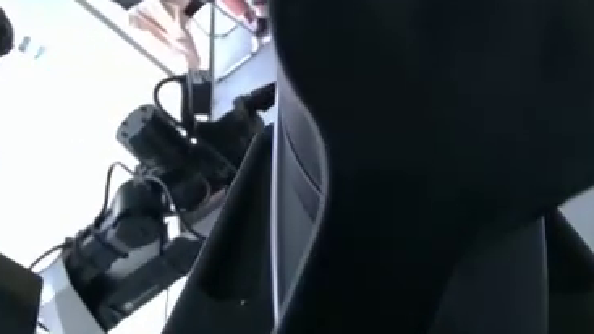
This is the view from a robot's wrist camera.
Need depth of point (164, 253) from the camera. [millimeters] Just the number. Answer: 654
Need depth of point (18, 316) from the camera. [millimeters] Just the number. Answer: 260
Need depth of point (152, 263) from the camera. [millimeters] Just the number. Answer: 659
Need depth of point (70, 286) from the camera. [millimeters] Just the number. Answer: 667
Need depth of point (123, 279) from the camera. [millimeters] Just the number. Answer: 669
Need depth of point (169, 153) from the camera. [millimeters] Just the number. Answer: 615
